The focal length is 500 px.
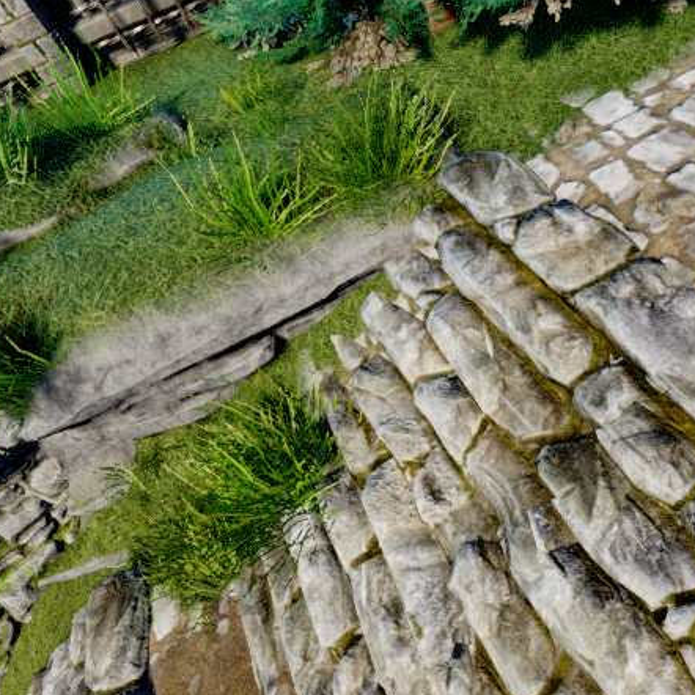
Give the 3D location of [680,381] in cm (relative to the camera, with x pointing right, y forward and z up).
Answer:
(144, 209, -14)

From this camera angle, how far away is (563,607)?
2294 mm

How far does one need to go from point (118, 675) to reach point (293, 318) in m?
3.05

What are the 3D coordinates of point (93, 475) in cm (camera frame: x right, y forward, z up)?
(-246, 527, -121)

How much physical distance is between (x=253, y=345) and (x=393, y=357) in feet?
3.99

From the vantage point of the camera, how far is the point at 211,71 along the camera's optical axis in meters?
5.53

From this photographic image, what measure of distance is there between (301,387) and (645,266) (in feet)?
8.82

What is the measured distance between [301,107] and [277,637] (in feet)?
14.6

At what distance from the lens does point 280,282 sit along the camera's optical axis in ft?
11.8

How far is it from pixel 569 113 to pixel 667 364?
6.87ft

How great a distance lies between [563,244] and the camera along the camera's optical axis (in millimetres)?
2737

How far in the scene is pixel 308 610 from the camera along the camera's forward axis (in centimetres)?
349

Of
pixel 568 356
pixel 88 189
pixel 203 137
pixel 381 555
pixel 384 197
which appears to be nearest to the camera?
pixel 568 356

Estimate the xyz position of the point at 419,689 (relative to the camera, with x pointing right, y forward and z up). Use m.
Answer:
(0.40, 2.87, -1.81)

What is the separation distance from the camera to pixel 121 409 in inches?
165

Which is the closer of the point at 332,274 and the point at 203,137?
the point at 332,274

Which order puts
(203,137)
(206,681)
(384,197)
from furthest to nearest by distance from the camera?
1. (203,137)
2. (206,681)
3. (384,197)

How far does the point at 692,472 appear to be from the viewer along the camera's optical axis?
80.2 inches

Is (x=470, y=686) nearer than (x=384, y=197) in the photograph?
Yes

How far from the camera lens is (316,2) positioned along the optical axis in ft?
13.7

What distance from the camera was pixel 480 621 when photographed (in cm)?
258

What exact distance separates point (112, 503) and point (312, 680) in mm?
2913

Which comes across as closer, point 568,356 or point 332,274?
point 568,356
